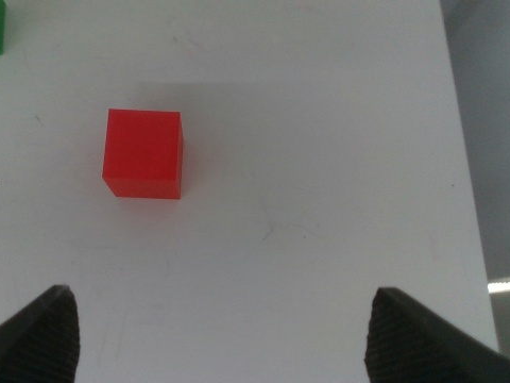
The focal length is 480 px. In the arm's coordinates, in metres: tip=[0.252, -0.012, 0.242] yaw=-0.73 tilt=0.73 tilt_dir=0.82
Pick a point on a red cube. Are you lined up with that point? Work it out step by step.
Red cube: pixel (142, 148)
Spot straight below the gripper: (204, 362)
Error right in the image ~ -0.041 m
Error up in the image ~ 0.134 m
Image right, in the arm's axes = (cos(yaw), sin(yaw)) = (cos(-0.73), sin(-0.73)) = (0.745, -0.667)
Image up, in the arm's axes = (-sin(yaw), cos(yaw)) = (0.667, 0.745)
Move = error right * image right + error up * image up = -0.041 * (0.745, -0.667) + 0.134 * (0.667, 0.745) = (0.059, 0.127) m
Goal = tip + move = (0.252, -0.012) + (0.059, 0.127) = (0.311, 0.115) m
Length of the move = sqrt(0.059**2 + 0.127**2) = 0.140 m
Lined up (within 0.02 m)? 0.140 >= 0.02, so no
